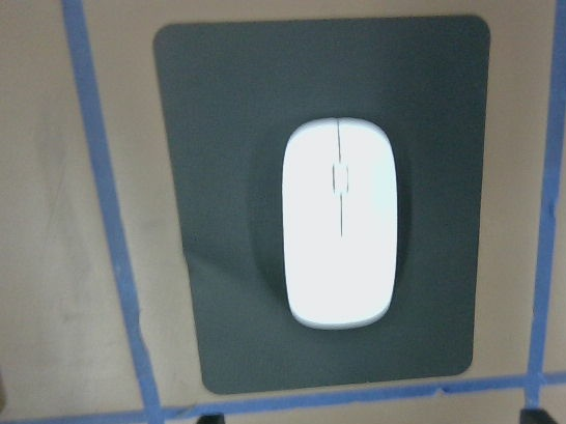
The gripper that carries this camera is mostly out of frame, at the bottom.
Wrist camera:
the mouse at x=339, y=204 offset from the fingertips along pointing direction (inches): 3
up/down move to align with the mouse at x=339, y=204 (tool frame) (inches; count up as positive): 3
